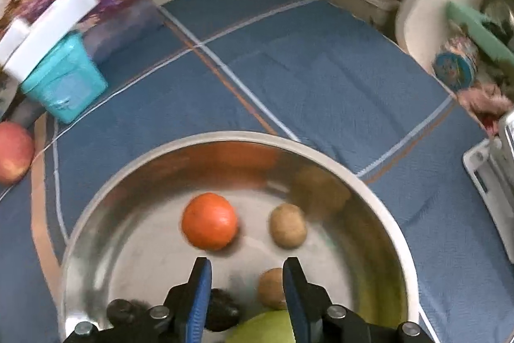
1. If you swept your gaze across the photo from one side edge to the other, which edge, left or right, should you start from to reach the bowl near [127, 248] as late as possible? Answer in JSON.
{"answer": "right"}
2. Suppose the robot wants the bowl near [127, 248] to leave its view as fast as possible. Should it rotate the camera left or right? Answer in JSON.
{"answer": "right"}
